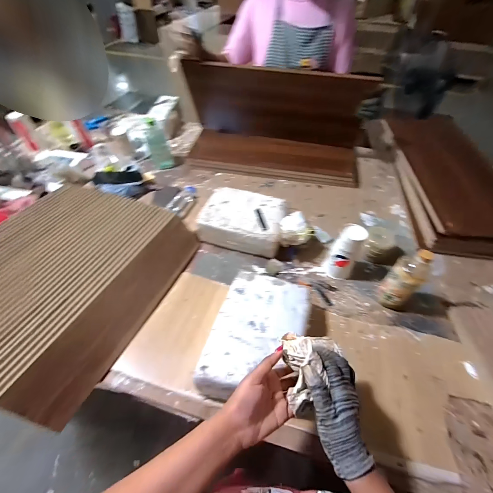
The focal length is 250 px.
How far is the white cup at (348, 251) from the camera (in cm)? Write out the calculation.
Opposite edges: (357, 224), (332, 278)
Actual size: about 17.2 cm
Apparent size = sqrt((357 - 332)^2 + (278 - 224)^2) = 60 px
Distance from the camera = focal length * actual size / apparent size = 250 * 17.2 / 60 = 71.7 cm
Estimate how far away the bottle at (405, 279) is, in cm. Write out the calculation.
Opposite edges: (428, 250), (382, 305)
Actual size: about 18.6 cm
Apparent size = sqrt((428 - 382)^2 + (305 - 250)^2) = 72 px
Distance from the camera = focal length * actual size / apparent size = 250 * 18.6 / 72 = 64.6 cm
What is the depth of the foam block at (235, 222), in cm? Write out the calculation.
Opposite edges: (197, 216), (279, 235)
Actual size: about 28.4 cm
Apparent size = sqrt((279 - 197)^2 + (235 - 216)^2) = 84 px
Distance from the camera = focal length * actual size / apparent size = 250 * 28.4 / 84 = 84.5 cm
